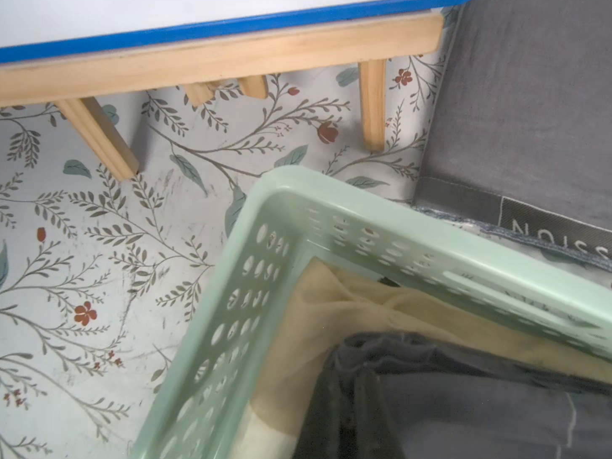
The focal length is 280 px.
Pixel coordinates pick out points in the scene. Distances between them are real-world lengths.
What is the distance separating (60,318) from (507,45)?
35.1cm

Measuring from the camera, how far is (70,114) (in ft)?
0.581

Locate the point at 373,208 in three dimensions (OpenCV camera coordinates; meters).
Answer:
(0.027, -0.008, 0.109)

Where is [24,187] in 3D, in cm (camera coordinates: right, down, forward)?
(-20.1, -2.9, 23.3)

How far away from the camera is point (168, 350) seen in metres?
0.198

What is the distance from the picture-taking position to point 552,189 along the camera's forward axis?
0.529 feet

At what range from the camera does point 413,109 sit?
0.206 metres

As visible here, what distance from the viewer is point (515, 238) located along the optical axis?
170 millimetres

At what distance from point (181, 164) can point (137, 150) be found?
0.118ft

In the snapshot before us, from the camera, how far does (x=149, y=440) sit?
0.358 feet

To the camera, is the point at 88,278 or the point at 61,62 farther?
the point at 88,278

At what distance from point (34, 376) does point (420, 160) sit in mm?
290

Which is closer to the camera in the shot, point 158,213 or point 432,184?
point 432,184

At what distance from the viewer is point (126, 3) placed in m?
0.130

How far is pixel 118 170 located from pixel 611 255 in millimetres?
324

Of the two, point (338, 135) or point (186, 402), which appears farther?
point (338, 135)

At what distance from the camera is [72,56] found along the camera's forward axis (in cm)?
13.8

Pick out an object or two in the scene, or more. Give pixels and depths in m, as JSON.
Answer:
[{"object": "woven label", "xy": [586, 244], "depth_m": 0.154}]
